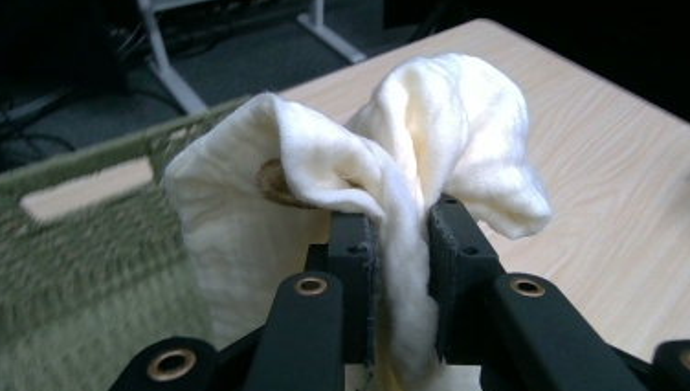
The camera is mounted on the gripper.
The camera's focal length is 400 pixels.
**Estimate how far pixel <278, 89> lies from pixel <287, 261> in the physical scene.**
1.610 m

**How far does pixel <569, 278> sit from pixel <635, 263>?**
0.079 m

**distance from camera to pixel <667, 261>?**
0.383 m

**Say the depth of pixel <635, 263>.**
0.380 m

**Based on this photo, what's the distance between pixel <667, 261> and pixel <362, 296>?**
0.442 m

